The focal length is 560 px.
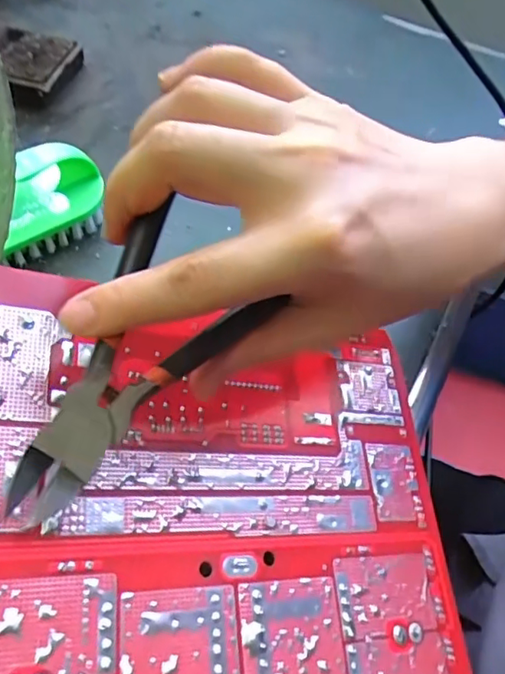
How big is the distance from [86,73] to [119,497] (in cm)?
36.6

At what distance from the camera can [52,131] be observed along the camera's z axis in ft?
1.26

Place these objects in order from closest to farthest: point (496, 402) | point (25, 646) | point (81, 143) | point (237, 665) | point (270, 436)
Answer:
1. point (25, 646)
2. point (237, 665)
3. point (270, 436)
4. point (81, 143)
5. point (496, 402)

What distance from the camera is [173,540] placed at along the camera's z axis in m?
0.18

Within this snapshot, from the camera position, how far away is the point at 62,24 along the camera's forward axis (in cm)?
45.9

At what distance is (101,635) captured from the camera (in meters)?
0.16

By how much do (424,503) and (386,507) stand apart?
2.0cm

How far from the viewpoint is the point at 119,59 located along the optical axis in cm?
43.9

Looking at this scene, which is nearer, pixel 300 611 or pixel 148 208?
pixel 148 208

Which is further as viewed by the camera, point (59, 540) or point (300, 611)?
point (300, 611)

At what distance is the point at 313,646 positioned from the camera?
19.2 cm

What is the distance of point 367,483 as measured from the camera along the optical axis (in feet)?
0.75

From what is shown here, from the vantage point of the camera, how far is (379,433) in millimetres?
243

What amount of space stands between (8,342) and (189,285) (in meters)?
0.07

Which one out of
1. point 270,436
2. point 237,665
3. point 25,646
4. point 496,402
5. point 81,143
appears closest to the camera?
point 25,646

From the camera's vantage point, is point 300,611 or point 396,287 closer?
point 396,287

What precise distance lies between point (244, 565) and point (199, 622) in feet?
0.08

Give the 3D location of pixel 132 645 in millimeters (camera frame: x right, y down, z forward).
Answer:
(-35, 91, 166)

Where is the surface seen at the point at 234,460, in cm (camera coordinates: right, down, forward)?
(-0.7, 4.5, 20.6)

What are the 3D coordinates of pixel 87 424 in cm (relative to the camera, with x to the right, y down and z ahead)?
(-4.8, 2.6, 16.3)

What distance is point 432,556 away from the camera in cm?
22.8

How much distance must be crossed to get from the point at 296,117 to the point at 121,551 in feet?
0.47

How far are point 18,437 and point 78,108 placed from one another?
0.30 meters
